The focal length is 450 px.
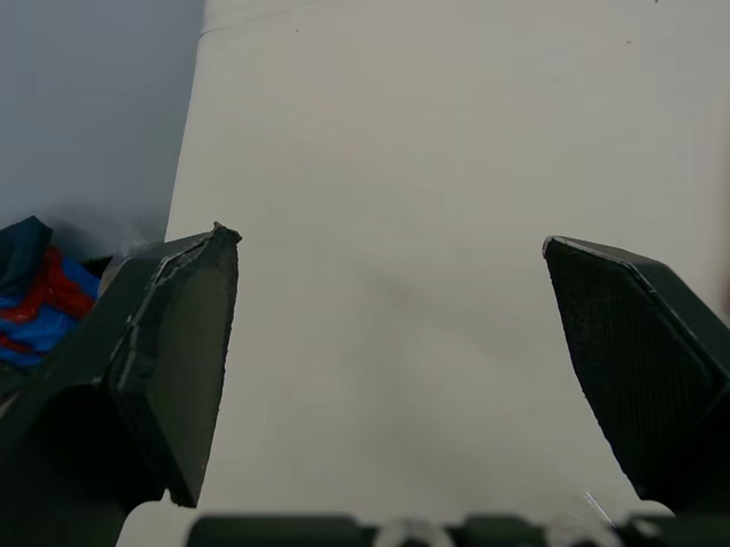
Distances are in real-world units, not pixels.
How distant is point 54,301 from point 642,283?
1.05 meters

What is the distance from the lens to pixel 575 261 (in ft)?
0.29

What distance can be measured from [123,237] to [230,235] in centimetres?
97.5

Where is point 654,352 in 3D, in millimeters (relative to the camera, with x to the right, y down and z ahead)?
(42, 12, 64)

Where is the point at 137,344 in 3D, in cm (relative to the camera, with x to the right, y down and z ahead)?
(-2.9, 0.9, 5.7)

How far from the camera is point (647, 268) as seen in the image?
70 millimetres

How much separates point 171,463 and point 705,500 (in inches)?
2.81

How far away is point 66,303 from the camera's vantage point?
0.89 meters

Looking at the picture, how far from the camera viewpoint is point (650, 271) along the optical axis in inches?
2.74

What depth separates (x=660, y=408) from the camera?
64 millimetres

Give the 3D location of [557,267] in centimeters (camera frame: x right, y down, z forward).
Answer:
(4.1, -0.1, 9.6)

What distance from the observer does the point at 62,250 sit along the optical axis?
95.9 cm

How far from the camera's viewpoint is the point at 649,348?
0.07 meters

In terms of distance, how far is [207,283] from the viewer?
0.08 meters

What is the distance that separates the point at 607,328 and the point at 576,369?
0.02 metres

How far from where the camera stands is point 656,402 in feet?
0.21
